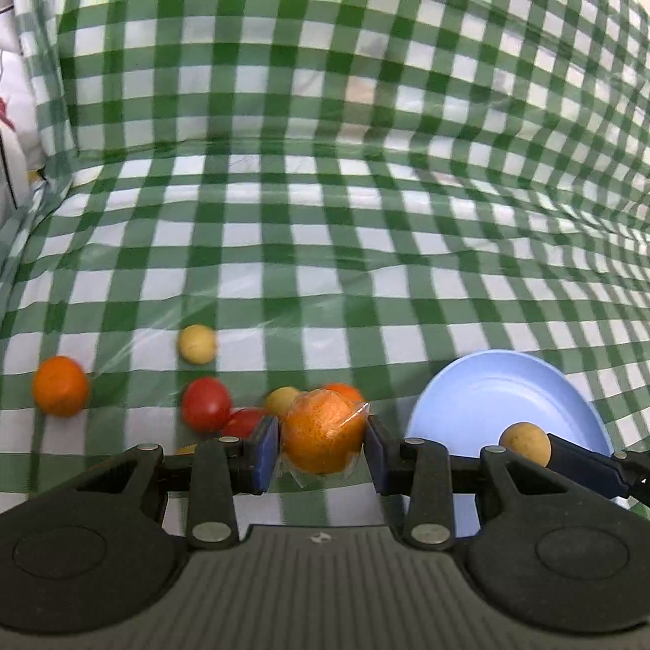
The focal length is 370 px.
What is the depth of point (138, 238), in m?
0.28
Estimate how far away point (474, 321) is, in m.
0.30
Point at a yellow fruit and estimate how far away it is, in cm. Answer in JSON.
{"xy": [196, 343], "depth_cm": 22.5}
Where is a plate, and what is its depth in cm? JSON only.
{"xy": [484, 395], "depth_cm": 25.7}
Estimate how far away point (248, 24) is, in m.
0.27
